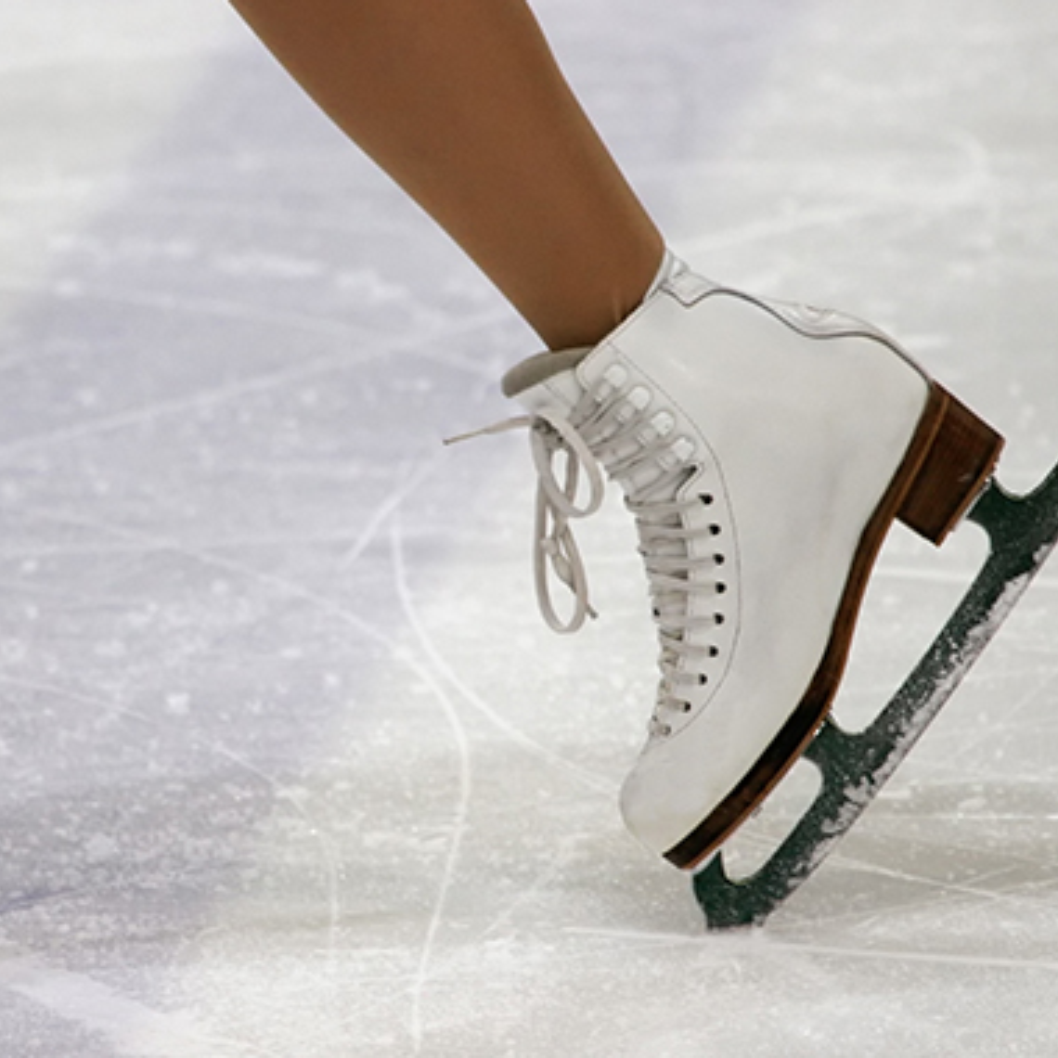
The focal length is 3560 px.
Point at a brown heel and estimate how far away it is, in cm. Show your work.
Pixel: (950, 469)
Edge pixels: (928, 538), (970, 410)
Apparent size = sqrt((970 - 928)^2 + (538 - 410)^2) = 135 px
Real size: about 6.0 cm
Distance = focal length * real size / apparent size = 3560 * 6.0 / 135 = 158.2 cm
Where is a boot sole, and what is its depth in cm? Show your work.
Pixel: (931, 516)
Edge pixels: (691, 867), (970, 410)
Apparent size = sqrt((970 - 691)^2 + (867 - 410)^2) = 535 px
Real size: about 23.7 cm
Distance = focal length * real size / apparent size = 3560 * 23.7 / 535 = 157.7 cm
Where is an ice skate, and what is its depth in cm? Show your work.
Pixel: (741, 519)
Edge pixels: (697, 864), (764, 302)
Apparent size = sqrt((764 - 697)^2 + (864 - 302)^2) = 566 px
Real size: about 24.9 cm
Distance = focal length * real size / apparent size = 3560 * 24.9 / 566 = 156.6 cm
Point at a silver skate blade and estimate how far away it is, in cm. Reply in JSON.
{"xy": [920, 689], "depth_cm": 156.6}
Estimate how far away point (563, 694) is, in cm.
183.5
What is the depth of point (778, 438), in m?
1.558
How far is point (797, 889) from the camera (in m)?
1.588
